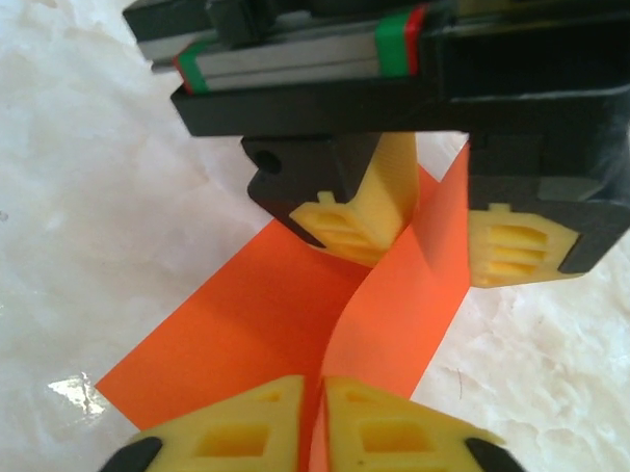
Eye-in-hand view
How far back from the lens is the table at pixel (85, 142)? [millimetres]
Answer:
~162 millimetres
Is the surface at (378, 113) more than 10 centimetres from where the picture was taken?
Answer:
nope
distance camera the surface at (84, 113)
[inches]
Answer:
~6.6 inches
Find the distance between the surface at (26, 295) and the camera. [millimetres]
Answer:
~133 millimetres
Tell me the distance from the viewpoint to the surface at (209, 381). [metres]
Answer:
~0.145 metres
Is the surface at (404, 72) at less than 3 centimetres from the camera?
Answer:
nope
